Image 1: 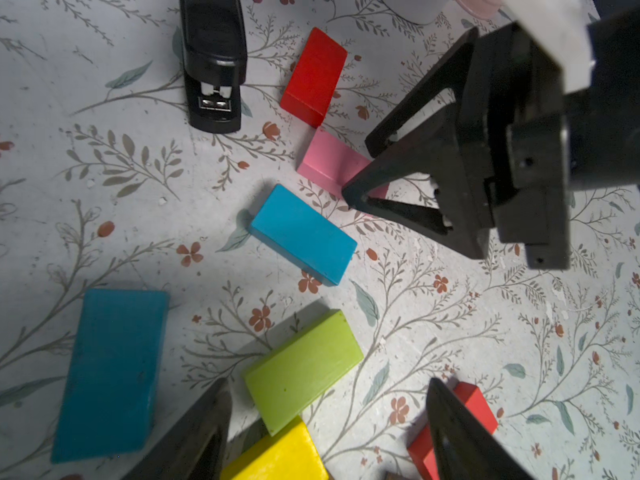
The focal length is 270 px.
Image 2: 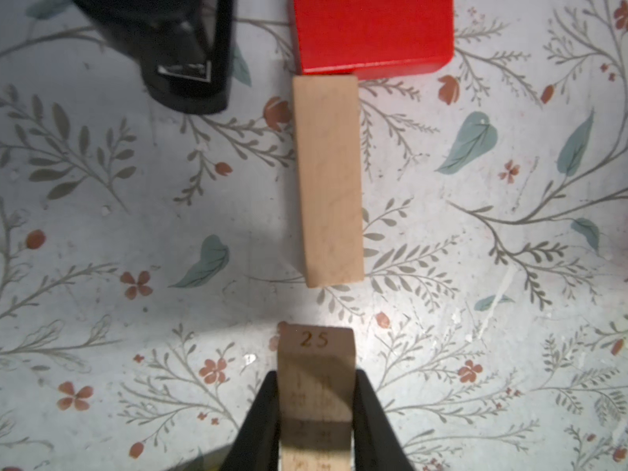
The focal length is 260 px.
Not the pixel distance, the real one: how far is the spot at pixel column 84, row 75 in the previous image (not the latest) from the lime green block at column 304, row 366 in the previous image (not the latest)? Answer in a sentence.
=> Taking depth into account, the spot at pixel column 84, row 75 in the previous image (not the latest) and the lime green block at column 304, row 366 in the previous image (not the latest) are 18.2 cm apart.
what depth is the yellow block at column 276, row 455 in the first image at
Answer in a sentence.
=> The yellow block at column 276, row 455 in the first image appears at a camera distance of 12.7 cm.
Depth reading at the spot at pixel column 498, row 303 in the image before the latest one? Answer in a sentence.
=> The spot at pixel column 498, row 303 in the image before the latest one appears at a camera distance of 22.1 cm.
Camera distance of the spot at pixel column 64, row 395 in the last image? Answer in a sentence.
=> Along the camera's viewing axis, the spot at pixel column 64, row 395 in the last image is 11.1 cm out.
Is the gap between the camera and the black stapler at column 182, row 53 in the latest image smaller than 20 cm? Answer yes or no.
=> yes
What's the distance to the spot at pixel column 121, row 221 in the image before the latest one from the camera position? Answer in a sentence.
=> The z-distance from the camera to the spot at pixel column 121, row 221 in the image before the latest one is 13.6 cm.
